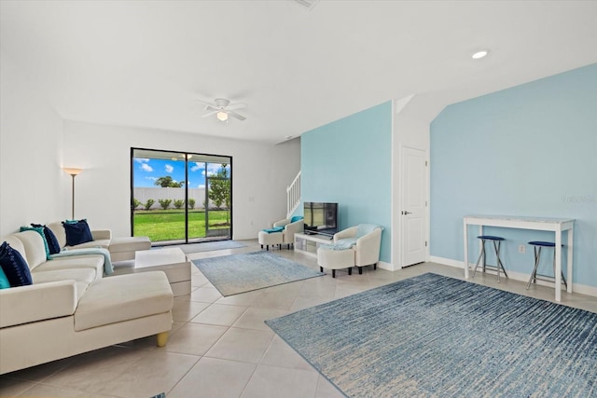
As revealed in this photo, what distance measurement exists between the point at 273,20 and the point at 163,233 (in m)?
6.20

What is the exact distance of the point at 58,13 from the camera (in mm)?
2293

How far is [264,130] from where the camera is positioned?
20.9ft

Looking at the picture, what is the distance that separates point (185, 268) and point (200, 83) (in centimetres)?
252

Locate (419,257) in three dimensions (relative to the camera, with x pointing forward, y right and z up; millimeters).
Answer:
(4832, 2195, -1068)

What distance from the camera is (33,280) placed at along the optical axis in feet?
7.80

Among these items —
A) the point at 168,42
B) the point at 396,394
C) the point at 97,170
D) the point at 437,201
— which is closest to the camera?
the point at 396,394

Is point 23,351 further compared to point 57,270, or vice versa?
point 57,270

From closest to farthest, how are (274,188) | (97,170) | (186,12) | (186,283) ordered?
(186,12) → (186,283) → (97,170) → (274,188)

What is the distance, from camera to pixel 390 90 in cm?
404

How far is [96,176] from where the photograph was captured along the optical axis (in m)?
5.94

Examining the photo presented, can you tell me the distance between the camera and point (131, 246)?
15.1ft

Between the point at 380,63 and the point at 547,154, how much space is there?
265cm

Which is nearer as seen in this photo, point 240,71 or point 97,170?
point 240,71

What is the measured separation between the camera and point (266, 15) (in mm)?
2330

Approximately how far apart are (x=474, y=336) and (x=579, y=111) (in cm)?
325

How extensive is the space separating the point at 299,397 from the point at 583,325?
2813mm

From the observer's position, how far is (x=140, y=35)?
261 centimetres

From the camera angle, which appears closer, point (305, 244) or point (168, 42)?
point (168, 42)

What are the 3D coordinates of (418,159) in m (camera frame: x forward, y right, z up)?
(4.82, 2.17, 0.71)

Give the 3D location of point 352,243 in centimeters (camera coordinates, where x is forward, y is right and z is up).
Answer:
(425, 86, -72)

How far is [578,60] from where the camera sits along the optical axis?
3.16 m

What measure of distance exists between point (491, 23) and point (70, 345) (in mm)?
4314
